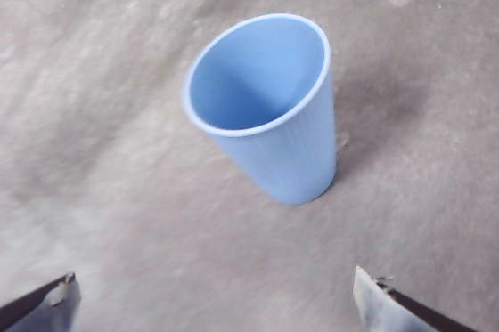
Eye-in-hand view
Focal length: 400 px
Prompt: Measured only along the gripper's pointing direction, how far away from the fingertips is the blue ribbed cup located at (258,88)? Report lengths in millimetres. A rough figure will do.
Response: 171 mm

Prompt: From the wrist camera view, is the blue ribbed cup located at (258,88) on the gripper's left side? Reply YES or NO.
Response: NO

